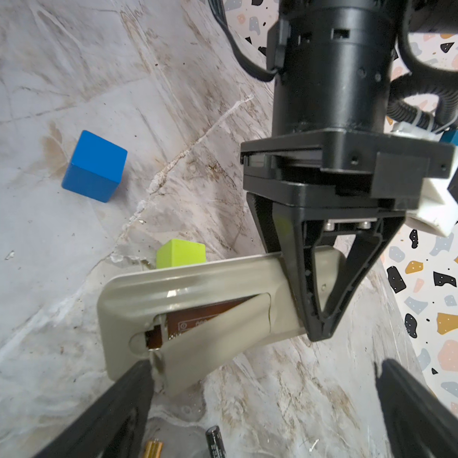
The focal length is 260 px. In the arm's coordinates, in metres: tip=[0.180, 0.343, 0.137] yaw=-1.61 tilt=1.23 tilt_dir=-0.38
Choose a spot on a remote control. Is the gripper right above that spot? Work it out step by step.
Remote control: pixel (223, 278)
Where the gripper would land: (193, 386)
Gap right in the image: about -0.007 m (as if seen from straight overhead; perspective puts the point's pixel right of the landing spot)
Gap up in the image: about 0.041 m
Image right, in the arm's axes = (cos(yaw), sin(yaw)) = (cos(-1.61), sin(-1.61)) = (-0.039, -0.999)
Image up, in the arm's axes = (-sin(yaw), cos(yaw)) = (0.999, -0.039)
Move = gap right * image right + gap up * image up = -0.007 * (-0.039, -0.999) + 0.041 * (0.999, -0.039) = (0.041, 0.005) m
Target = tip + move = (0.180, 0.343) + (0.041, 0.005) = (0.221, 0.348) m
Distance to move = sqrt(0.041^2 + 0.005^2) = 0.041 m
Lined up (within 0.02 m)? 0.041 >= 0.02, so no
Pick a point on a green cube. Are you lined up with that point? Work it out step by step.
Green cube: pixel (179, 254)
Where the gripper would land: (193, 386)
Gap right in the image: about -0.002 m
Gap up in the image: about 0.085 m
Image right, in the arm's axes = (cos(yaw), sin(yaw)) = (cos(-1.61), sin(-1.61)) = (-0.039, -0.999)
Image up, in the arm's axes = (-sin(yaw), cos(yaw)) = (0.999, -0.039)
Move = gap right * image right + gap up * image up = -0.002 * (-0.039, -0.999) + 0.085 * (0.999, -0.039) = (0.085, -0.001) m
Target = tip + move = (0.180, 0.343) + (0.085, -0.001) = (0.265, 0.342) m
Distance to move = sqrt(0.085^2 + (-0.001)^2) = 0.085 m
Lined up (within 0.02 m)? 0.085 >= 0.02, so no
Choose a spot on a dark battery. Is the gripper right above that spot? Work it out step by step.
Dark battery: pixel (215, 440)
Where the gripper would land: (193, 386)
Gap right in the image: about 0.064 m
Gap up in the image: about -0.022 m
Image right, in the arm's axes = (cos(yaw), sin(yaw)) = (cos(-1.61), sin(-1.61)) = (-0.039, -0.999)
Image up, in the arm's axes = (-sin(yaw), cos(yaw)) = (0.999, -0.039)
Move = gap right * image right + gap up * image up = 0.064 * (-0.039, -0.999) + (-0.022) * (0.999, -0.039) = (-0.024, -0.063) m
Target = tip + move = (0.180, 0.343) + (-0.024, -0.063) = (0.156, 0.280) m
Distance to move = sqrt((-0.024)^2 + (-0.063)^2) = 0.067 m
Lined up (within 0.02 m)? 0.067 >= 0.02, so no
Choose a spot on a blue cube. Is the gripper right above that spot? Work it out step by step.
Blue cube: pixel (94, 166)
Where the gripper would land: (193, 386)
Gap right in the image: about -0.074 m
Gap up in the image: about 0.118 m
Image right, in the arm's axes = (cos(yaw), sin(yaw)) = (cos(-1.61), sin(-1.61)) = (-0.039, -0.999)
Image up, in the arm's axes = (-sin(yaw), cos(yaw)) = (0.999, -0.039)
Move = gap right * image right + gap up * image up = -0.074 * (-0.039, -0.999) + 0.118 * (0.999, -0.039) = (0.121, 0.069) m
Target = tip + move = (0.180, 0.343) + (0.121, 0.069) = (0.301, 0.412) m
Distance to move = sqrt(0.121^2 + 0.069^2) = 0.139 m
Lined up (within 0.02 m)? 0.139 >= 0.02, so no
